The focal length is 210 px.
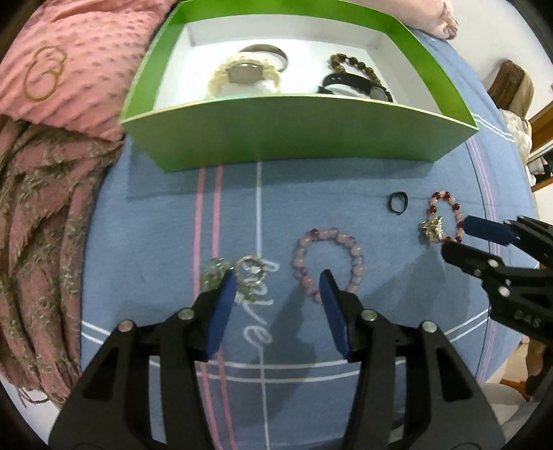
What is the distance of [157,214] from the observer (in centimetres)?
15.0

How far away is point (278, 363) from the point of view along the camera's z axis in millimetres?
133

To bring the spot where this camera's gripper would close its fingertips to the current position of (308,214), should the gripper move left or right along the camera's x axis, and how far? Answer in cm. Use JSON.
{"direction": "right", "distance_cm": 2.4}

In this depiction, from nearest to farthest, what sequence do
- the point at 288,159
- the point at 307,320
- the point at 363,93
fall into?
1. the point at 307,320
2. the point at 288,159
3. the point at 363,93

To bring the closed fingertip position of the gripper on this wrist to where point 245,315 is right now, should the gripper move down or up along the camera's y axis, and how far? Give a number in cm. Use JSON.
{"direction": "down", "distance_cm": 3.3}

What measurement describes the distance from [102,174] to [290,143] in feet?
0.570

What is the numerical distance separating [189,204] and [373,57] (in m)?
0.304

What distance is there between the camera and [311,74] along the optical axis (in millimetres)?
191

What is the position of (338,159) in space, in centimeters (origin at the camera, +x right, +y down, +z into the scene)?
(5.3, -5.3, 17.2)

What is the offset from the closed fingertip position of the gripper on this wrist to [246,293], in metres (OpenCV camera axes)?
(-0.021, 0.016, 0.013)

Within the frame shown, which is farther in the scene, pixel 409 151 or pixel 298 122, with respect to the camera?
pixel 409 151

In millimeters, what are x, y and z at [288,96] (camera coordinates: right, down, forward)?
(6, -63, 95)

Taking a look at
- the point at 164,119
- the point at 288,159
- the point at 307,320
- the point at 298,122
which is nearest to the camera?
the point at 164,119

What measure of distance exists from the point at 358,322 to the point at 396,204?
0.436 feet

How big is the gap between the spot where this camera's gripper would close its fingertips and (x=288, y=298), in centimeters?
2.7

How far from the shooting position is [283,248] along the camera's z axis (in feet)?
0.501

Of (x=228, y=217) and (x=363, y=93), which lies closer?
(x=228, y=217)

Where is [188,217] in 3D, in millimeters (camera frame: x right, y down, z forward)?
(-67, -2, 152)

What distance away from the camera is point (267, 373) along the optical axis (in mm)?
131

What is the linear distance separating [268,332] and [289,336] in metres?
0.016

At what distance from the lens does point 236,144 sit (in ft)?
0.446

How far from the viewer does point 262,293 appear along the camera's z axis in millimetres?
145

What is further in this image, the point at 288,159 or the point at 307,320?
the point at 288,159

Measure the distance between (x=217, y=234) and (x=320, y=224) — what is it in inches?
3.02

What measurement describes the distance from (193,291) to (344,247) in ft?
0.385

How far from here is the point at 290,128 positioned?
12.5cm

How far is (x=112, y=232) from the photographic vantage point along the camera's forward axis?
143mm
